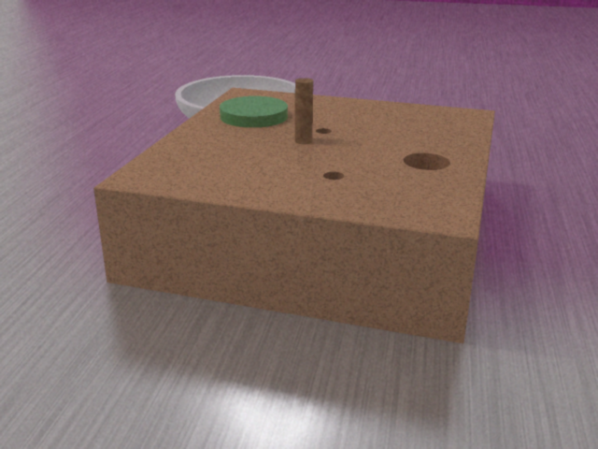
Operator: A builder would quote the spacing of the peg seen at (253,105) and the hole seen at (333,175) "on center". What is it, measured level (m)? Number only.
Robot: 0.10
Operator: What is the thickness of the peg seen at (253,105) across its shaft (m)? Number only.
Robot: 0.04
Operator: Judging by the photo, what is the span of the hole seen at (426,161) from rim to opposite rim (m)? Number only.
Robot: 0.02
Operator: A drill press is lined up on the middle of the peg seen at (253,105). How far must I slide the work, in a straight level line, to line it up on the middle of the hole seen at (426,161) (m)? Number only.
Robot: 0.11
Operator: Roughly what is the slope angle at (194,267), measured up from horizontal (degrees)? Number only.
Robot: 90
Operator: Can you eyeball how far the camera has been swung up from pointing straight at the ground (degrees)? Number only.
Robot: 63
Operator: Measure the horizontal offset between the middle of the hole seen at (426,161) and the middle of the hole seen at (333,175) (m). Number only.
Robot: 0.05
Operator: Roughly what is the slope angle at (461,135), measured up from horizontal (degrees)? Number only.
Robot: 0
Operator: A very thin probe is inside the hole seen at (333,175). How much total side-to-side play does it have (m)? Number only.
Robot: 0.01
